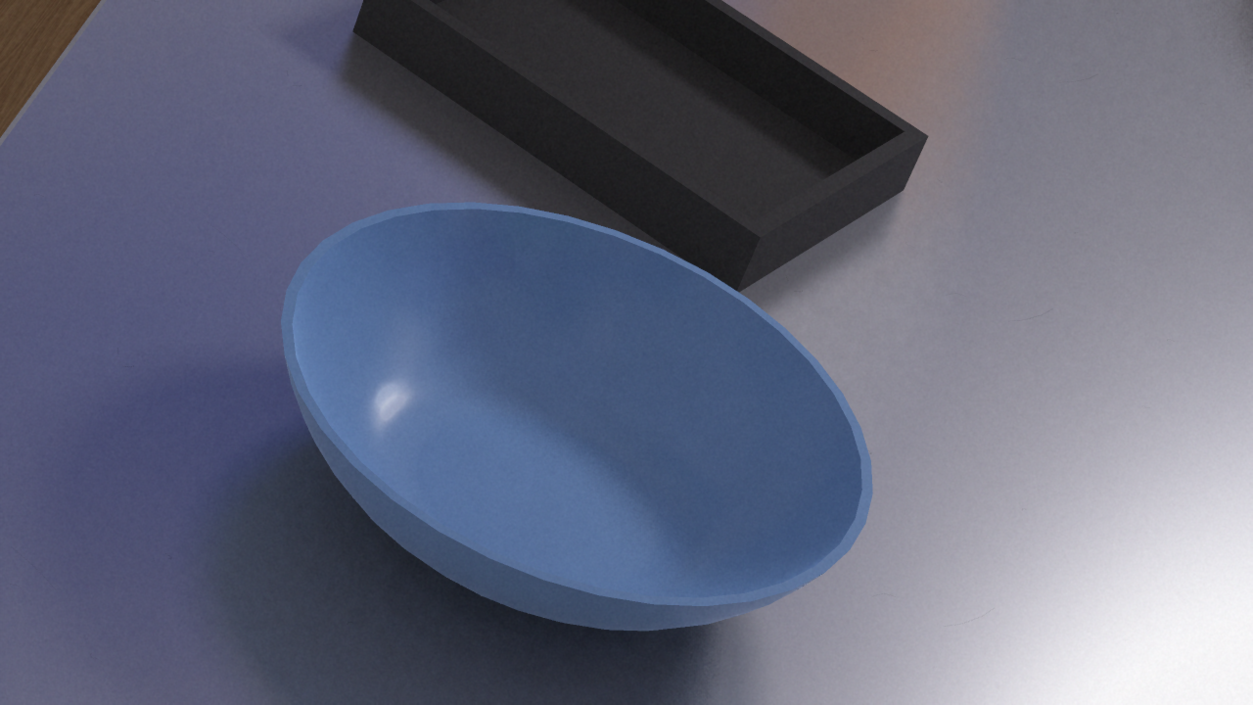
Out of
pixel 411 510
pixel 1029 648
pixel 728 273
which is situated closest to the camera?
pixel 411 510

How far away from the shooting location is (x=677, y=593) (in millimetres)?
940

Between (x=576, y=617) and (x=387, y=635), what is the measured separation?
4.9cm

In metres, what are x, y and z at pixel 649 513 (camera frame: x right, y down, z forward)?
(0.006, 0.043, 0.967)

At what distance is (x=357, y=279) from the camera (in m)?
0.963

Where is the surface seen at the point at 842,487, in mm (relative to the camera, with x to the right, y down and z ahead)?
(57, 35, 953)

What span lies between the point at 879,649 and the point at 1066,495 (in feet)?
0.370

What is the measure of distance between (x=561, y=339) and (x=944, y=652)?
0.136m

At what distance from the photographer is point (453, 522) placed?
93.6 centimetres

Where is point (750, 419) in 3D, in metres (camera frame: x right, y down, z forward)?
(0.034, 0.018, 0.987)

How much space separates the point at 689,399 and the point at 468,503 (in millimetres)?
81

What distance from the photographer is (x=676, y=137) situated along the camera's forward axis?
1129 millimetres

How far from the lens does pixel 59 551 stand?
882 mm

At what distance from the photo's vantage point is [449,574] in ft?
2.924

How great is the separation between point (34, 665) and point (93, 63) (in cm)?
26.3

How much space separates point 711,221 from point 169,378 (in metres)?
0.193

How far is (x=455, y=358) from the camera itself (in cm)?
98.4

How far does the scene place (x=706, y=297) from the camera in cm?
99.9

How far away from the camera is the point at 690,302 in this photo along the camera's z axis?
1.000m

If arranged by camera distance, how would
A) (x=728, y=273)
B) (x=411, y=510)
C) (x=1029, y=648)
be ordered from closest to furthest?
(x=411, y=510) → (x=1029, y=648) → (x=728, y=273)

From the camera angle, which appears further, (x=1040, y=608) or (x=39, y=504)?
(x=1040, y=608)
